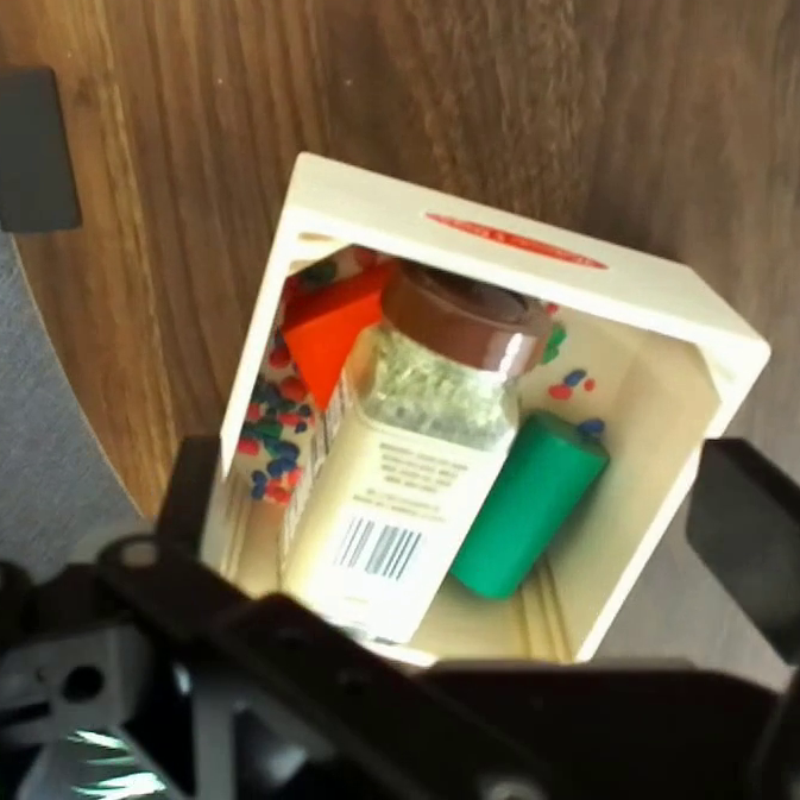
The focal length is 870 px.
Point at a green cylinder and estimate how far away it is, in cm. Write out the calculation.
Pixel: (529, 503)
Endpoints: (487, 598), (573, 426)
Size in the image = sqrt((573 - 487)^2 + (598 - 426)^2) = 192 px
Real size ≈ 6.5 cm
Distance from the camera = focal length * real size / size in the image = 870 * 6.5 / 192 = 29.5 cm
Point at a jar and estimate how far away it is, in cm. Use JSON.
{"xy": [404, 468], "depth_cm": 22.9}
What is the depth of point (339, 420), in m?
0.241
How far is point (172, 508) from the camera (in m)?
0.128
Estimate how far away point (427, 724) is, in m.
0.076
